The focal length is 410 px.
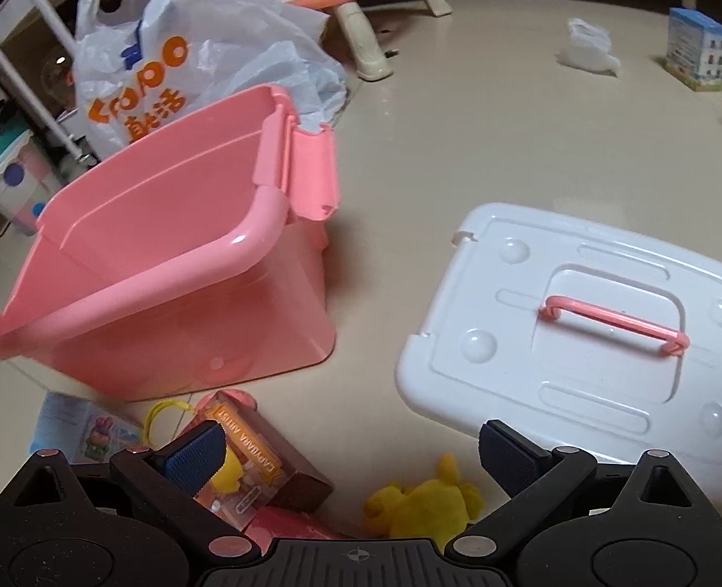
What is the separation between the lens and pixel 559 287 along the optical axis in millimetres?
281

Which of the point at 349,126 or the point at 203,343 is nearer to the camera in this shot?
the point at 203,343

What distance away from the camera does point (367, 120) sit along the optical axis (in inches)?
19.68

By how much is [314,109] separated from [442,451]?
44.1 centimetres

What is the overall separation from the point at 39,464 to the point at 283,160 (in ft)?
0.692

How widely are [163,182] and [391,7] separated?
744 mm

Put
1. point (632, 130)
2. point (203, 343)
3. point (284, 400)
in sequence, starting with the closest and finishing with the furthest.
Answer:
1. point (203, 343)
2. point (284, 400)
3. point (632, 130)

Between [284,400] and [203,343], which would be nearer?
[203,343]

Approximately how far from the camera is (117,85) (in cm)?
43.1

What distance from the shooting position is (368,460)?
0.265 m

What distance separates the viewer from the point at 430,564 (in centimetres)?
5.0

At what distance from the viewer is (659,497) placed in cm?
6.6

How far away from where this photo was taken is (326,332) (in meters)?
0.302

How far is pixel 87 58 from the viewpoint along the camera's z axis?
41.7 centimetres

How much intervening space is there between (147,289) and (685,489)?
219mm

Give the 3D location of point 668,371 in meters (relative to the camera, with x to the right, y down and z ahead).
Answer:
(0.206, 0.047, 0.219)

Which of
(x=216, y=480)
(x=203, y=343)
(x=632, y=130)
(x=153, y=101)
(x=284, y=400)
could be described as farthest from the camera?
(x=153, y=101)

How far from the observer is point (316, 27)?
0.483 meters

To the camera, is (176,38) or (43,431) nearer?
(43,431)

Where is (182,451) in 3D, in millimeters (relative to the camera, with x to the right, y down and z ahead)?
(-47, 41, 96)

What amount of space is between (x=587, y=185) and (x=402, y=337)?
0.234 m

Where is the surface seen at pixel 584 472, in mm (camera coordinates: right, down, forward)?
(49, 38, 75)

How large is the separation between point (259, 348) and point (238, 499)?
0.106m
